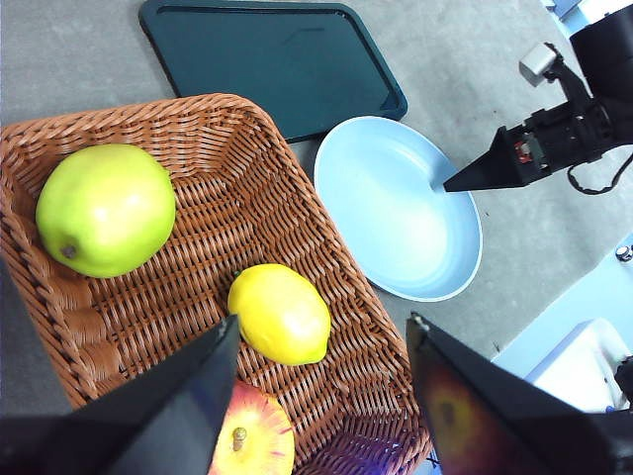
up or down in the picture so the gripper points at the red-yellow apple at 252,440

Down

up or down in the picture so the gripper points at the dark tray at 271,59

Up

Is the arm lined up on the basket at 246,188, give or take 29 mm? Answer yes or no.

No

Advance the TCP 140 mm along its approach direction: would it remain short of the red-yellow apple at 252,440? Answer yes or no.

No

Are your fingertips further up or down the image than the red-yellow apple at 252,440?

Up

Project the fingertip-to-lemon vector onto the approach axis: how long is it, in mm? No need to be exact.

About 134 mm

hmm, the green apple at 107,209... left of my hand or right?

Left

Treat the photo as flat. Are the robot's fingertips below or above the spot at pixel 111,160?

Below

